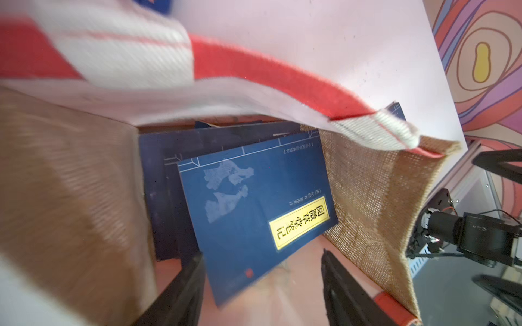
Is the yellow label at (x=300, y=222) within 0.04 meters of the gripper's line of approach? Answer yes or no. no
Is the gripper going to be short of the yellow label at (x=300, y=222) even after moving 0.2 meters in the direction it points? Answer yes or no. no
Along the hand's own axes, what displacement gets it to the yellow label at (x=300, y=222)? 0.047 meters right / 0.079 meters down / 0.107 meters forward
